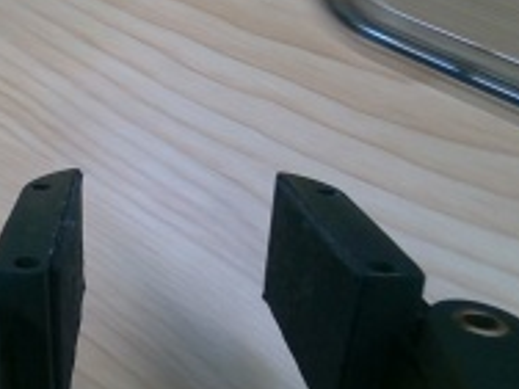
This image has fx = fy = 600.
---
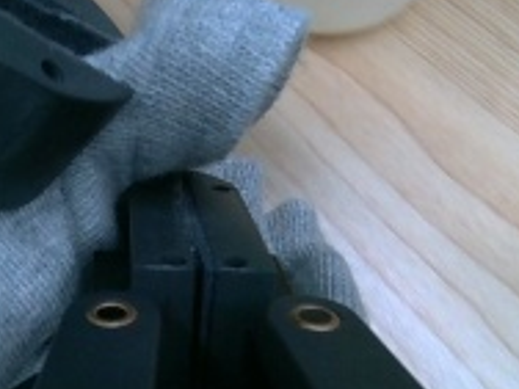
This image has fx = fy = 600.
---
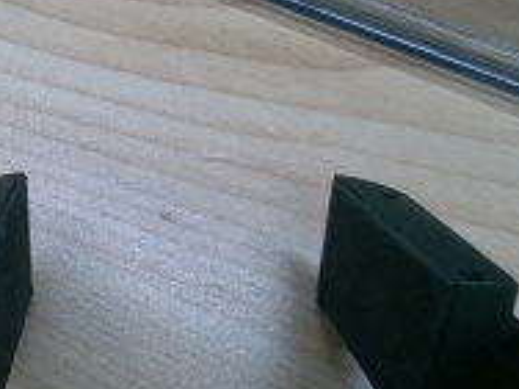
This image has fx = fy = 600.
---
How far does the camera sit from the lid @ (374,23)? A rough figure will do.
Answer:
About 15 cm.
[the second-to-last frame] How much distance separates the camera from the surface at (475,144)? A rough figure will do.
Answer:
About 14 cm.
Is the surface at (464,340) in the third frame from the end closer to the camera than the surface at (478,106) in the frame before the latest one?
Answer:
Yep.
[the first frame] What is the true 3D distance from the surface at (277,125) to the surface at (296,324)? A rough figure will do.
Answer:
About 8 cm.
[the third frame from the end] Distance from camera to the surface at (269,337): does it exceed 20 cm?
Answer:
Nope.
